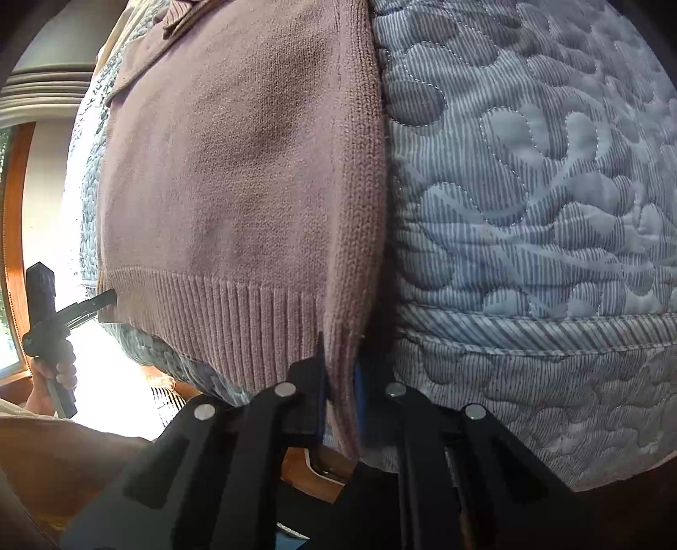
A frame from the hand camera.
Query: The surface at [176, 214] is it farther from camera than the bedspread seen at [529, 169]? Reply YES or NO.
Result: YES.
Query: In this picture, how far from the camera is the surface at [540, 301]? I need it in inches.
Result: Somewhere near 3.1 in.
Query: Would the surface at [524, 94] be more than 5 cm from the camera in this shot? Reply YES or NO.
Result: YES.
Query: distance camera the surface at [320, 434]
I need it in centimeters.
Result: It's about 6.7 cm away.
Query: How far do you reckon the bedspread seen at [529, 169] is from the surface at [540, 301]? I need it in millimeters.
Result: Approximately 52 mm.
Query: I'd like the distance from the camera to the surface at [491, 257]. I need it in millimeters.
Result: The surface at [491, 257] sits about 87 mm away.
